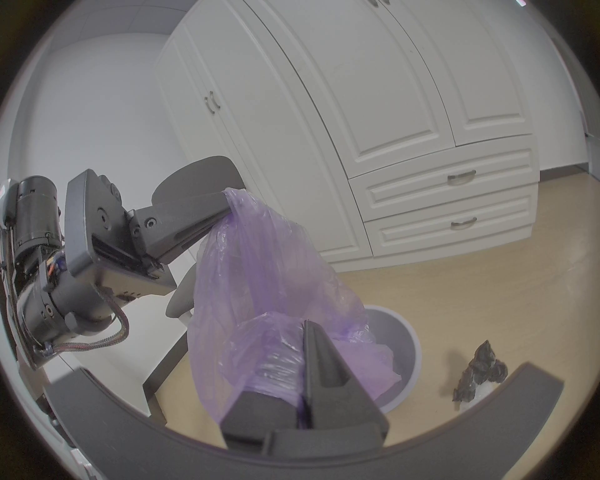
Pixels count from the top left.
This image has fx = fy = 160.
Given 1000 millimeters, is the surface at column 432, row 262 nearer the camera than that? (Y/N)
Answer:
Y
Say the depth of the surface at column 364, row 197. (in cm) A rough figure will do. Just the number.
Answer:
57
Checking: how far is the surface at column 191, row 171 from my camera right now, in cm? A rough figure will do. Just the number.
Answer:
56
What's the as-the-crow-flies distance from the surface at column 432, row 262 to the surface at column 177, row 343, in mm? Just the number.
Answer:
1428
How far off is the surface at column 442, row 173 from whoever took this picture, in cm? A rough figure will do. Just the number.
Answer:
41
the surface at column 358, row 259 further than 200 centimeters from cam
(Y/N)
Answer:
N
